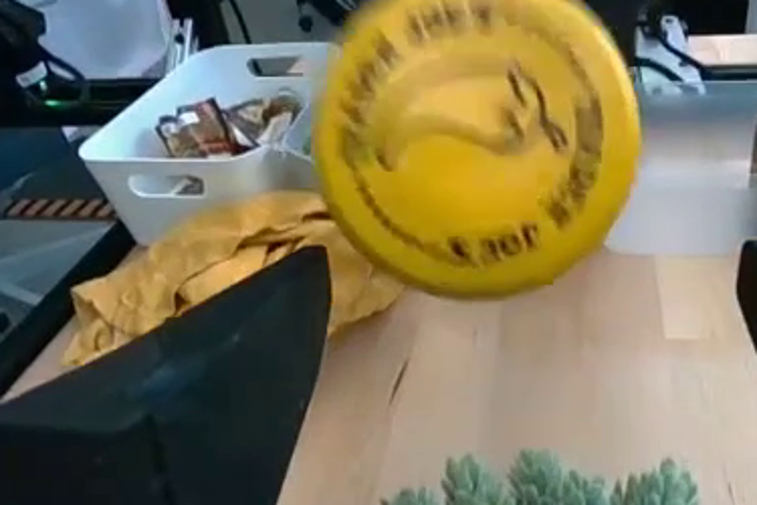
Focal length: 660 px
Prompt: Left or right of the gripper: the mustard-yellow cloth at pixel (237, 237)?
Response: Left

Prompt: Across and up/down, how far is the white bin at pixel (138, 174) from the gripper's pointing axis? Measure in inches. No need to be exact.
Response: 9 in left, 4 in down

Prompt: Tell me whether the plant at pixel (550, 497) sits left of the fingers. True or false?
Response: False

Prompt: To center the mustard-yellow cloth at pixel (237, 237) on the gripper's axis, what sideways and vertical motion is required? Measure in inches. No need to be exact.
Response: 6 in left, 5 in down

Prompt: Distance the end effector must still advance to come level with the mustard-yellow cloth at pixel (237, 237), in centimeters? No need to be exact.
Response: 26 cm

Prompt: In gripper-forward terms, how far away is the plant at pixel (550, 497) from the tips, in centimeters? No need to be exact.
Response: 4 cm

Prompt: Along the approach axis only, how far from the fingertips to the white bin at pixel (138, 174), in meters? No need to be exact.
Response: 0.32 m

